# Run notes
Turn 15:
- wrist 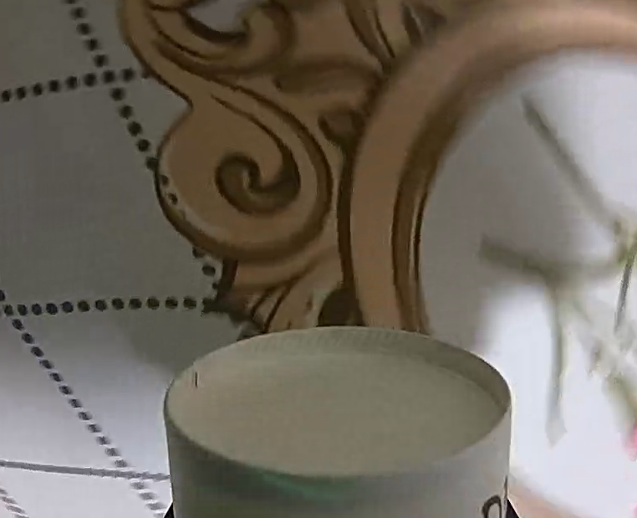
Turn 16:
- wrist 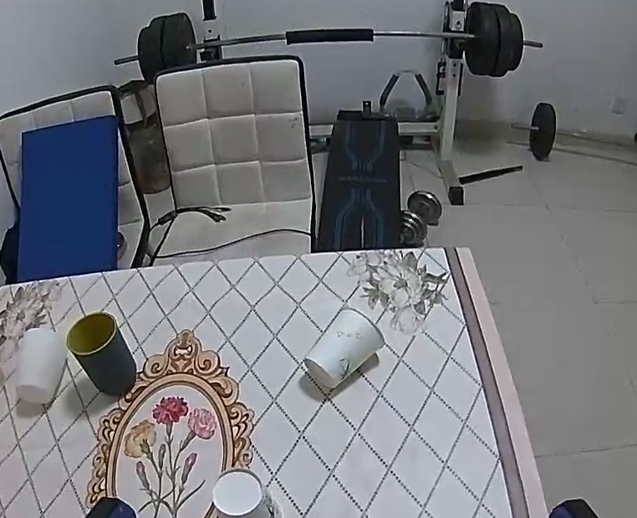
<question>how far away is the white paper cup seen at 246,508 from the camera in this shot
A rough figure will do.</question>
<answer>466 mm</answer>
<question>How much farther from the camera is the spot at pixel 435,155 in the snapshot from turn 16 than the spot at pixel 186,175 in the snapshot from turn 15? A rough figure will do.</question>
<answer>2450 mm</answer>
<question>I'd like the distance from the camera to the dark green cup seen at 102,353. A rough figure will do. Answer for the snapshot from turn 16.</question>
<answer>622 mm</answer>
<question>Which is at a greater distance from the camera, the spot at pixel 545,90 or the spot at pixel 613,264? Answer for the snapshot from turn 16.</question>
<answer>The spot at pixel 545,90</answer>
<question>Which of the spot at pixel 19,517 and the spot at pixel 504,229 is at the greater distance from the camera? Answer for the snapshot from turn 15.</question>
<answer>The spot at pixel 19,517</answer>
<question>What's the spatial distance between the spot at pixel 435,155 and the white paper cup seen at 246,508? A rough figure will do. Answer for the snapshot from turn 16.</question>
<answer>2327 mm</answer>
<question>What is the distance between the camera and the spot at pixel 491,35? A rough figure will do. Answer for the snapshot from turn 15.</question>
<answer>95 mm</answer>
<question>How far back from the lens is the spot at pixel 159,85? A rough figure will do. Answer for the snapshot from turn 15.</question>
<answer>99 mm</answer>
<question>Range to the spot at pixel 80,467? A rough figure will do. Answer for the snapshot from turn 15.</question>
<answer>131 mm</answer>
